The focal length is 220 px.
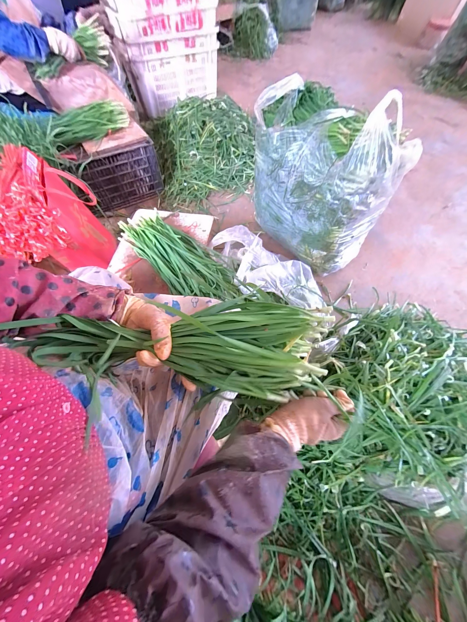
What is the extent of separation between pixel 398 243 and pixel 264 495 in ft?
4.216

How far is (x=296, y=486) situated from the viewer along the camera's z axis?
61.2 cm

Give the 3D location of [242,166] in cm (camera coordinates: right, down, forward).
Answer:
(5.6, -85.1, 127.6)

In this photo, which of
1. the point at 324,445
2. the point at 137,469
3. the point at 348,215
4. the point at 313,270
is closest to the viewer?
the point at 137,469

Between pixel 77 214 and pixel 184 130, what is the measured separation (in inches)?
32.58

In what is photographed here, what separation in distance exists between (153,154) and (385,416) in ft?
4.651

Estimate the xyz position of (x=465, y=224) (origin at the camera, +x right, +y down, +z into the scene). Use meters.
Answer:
(1.212, -0.452, 1.135)

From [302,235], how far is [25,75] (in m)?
1.363

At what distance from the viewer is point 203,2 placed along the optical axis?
1217 millimetres

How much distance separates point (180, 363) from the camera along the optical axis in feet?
1.049

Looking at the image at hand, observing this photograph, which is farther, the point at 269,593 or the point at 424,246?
the point at 424,246

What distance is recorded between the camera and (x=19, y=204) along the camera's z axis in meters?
0.564

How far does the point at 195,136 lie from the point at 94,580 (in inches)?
60.88

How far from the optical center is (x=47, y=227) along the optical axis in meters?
0.611

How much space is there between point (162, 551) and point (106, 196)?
1350 millimetres

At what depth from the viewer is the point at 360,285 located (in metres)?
1.001

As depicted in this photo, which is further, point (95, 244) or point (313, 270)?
point (313, 270)

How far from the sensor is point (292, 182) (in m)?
0.774

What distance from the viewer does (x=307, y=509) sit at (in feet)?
2.018

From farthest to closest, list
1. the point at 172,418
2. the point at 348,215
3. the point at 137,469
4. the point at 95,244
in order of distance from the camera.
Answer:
the point at 95,244 → the point at 348,215 → the point at 172,418 → the point at 137,469

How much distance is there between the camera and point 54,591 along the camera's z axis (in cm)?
12.7

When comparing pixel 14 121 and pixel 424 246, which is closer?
pixel 14 121

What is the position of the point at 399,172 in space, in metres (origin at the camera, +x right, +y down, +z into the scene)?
(0.527, -0.441, 0.690)
